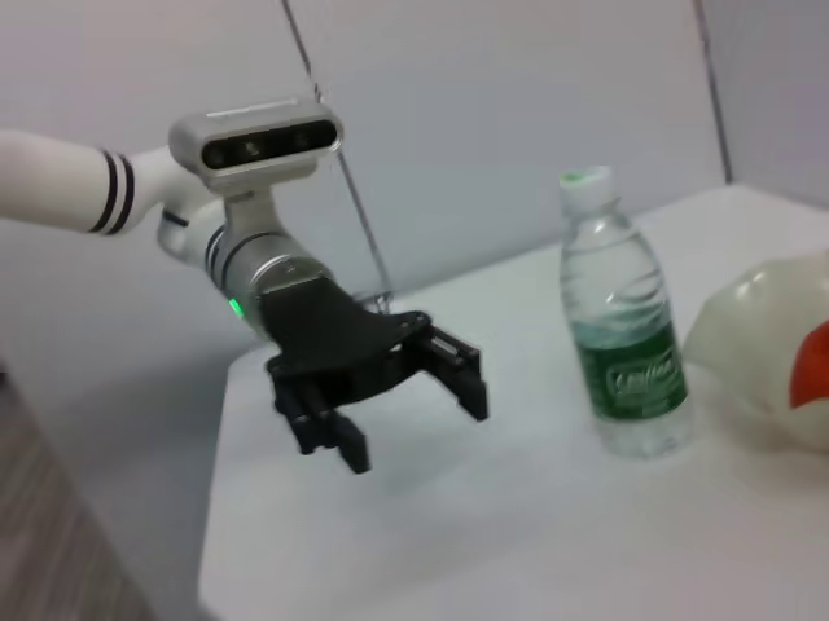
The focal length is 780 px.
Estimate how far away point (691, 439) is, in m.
0.48
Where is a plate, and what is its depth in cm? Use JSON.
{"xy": [750, 364], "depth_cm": 49.9}
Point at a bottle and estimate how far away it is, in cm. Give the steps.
Pixel: (627, 330)
Edges: (584, 170), (652, 457)
Size in the image = sqrt((652 - 584)^2 + (457 - 170)^2) = 295 px
Real size ≈ 17.8 cm
Depth = focal length * real size / size in the image = 780 * 17.8 / 295 = 47.1 cm
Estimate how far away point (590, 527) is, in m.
0.44
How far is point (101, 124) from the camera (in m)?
0.78
